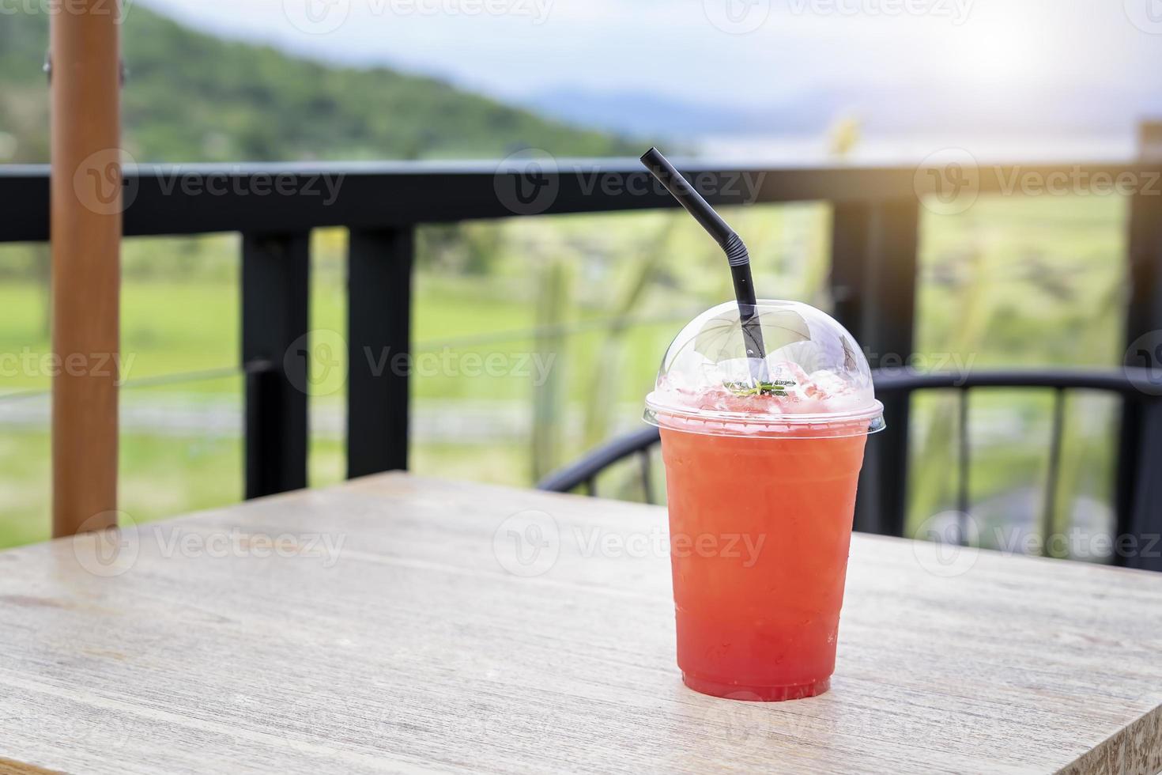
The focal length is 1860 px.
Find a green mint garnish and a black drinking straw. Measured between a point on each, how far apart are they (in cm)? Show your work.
Green mint garnish: pixel (760, 388), depth: about 76.3 cm
Black drinking straw: pixel (727, 245), depth: about 77.1 cm
Difference in the image plane: about 6.1 cm
Depth difference = 77.1 - 76.3 = 0.8 cm
Total distance = sqrt(difference in the image plane^2 + depth difference^2) = sqrt(6.1^2 + 0.8^2) = 6.2 cm
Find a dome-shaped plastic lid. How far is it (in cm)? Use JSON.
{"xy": [768, 385], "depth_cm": 76.4}
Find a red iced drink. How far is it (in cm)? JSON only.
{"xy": [763, 500], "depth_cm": 76.2}
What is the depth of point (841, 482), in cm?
77.3
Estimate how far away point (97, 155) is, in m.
1.072
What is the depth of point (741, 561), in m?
0.770
